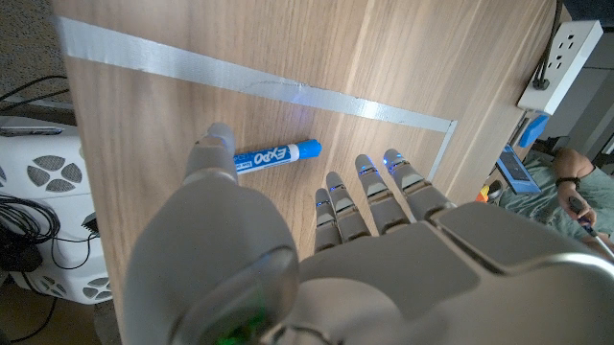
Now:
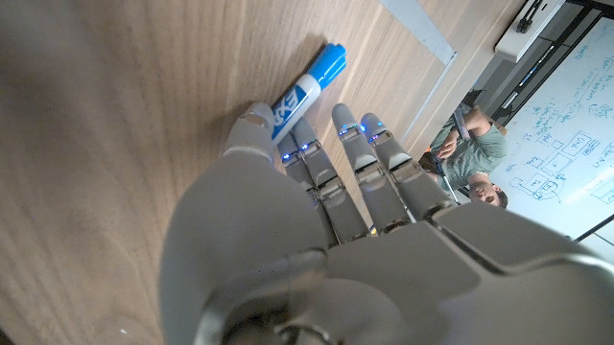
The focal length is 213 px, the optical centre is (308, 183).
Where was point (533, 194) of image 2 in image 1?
out of view
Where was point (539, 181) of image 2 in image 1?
out of view
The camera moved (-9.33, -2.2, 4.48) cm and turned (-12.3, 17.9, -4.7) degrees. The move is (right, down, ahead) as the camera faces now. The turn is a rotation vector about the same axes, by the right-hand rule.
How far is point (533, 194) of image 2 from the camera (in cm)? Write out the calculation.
Match in image 1: out of view, so can't triangulate
Estimated depth: about 161.3 cm
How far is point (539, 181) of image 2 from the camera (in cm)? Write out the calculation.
Match in image 1: out of view, so can't triangulate
Estimated depth: about 159.4 cm
